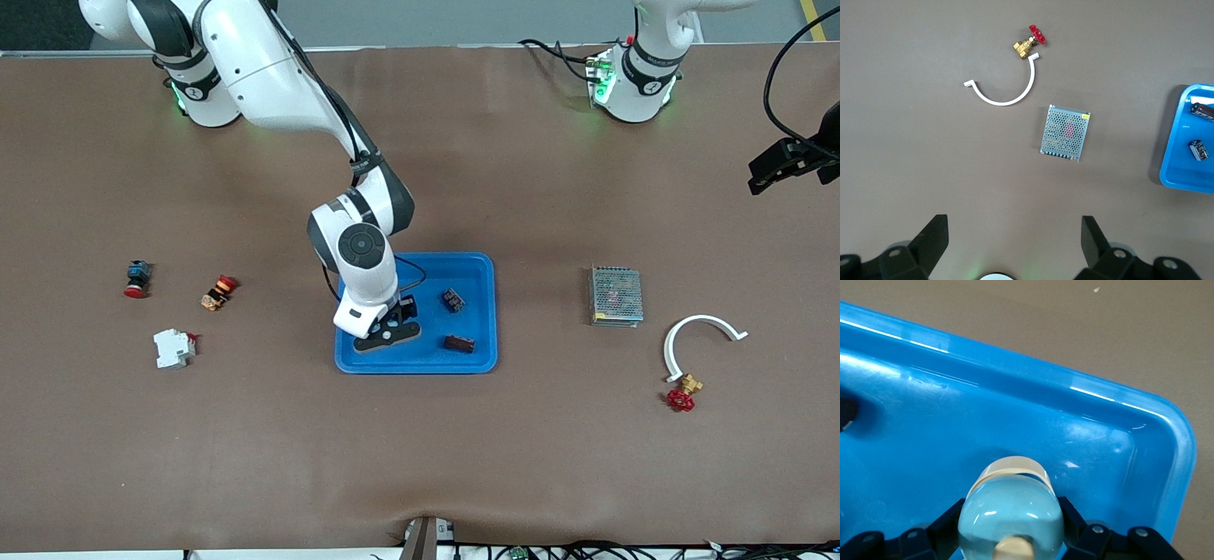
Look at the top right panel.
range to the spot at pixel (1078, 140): 0.562 meters
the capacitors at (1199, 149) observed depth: 0.567 meters
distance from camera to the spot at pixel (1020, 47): 0.539 meters
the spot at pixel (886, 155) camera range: 0.635 meters
